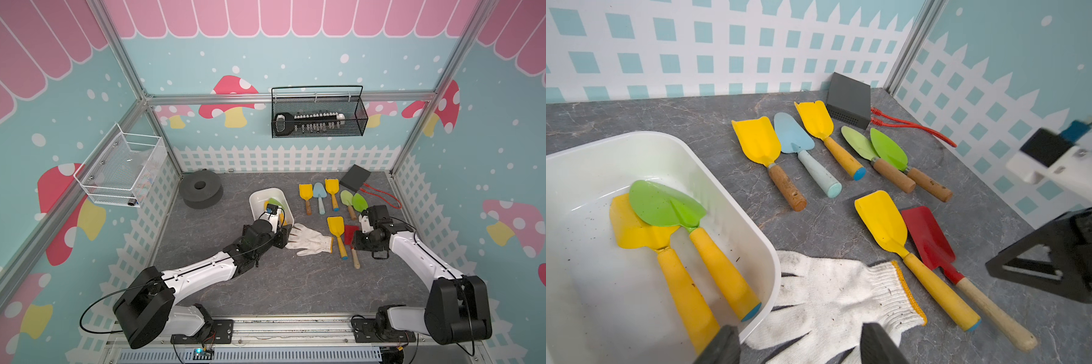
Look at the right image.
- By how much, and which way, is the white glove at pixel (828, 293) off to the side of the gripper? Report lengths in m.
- Right by 0.038 m
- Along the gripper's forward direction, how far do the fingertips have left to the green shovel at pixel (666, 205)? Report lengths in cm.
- Approx. 17.2 cm
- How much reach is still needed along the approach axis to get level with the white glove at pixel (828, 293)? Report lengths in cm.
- Approx. 14.1 cm
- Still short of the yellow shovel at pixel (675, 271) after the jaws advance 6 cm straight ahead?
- Yes
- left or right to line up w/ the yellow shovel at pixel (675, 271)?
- Left
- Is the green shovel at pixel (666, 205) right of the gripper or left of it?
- Left
